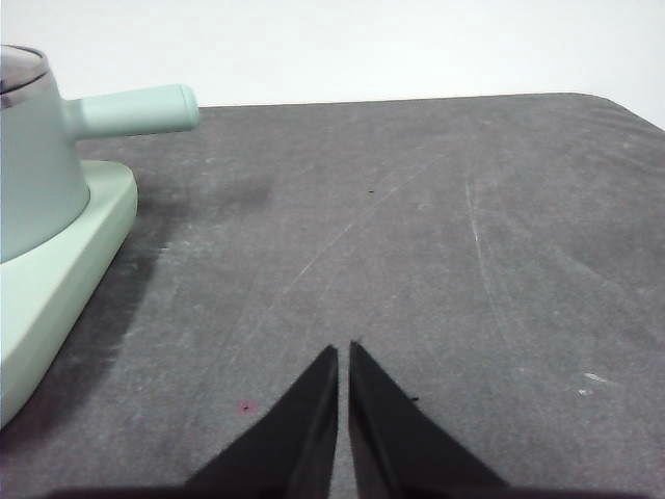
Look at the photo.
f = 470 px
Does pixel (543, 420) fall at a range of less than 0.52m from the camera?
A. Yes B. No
A

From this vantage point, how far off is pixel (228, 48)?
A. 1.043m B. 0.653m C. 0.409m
B

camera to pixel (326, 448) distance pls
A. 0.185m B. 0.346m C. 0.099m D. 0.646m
C

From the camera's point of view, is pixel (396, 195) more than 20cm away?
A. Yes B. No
A

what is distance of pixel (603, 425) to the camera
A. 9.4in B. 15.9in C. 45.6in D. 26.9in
A

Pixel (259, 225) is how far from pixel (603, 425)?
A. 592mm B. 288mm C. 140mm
B

